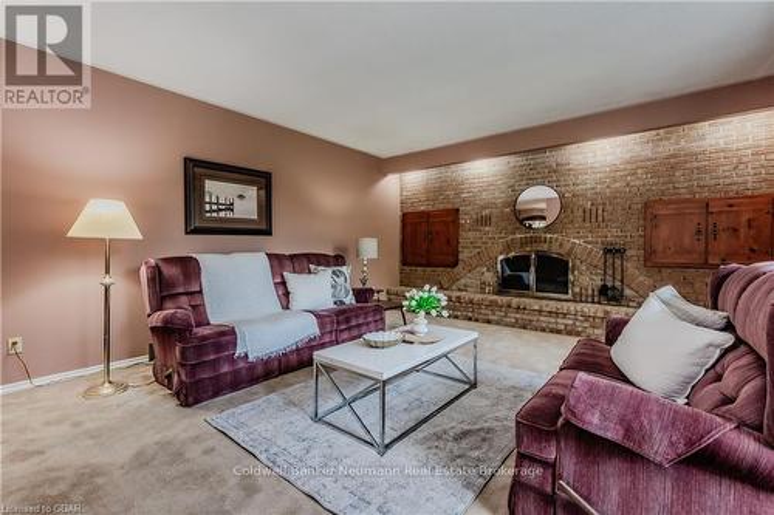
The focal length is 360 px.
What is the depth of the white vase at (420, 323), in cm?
265.6
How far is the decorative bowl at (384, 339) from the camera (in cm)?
239.8
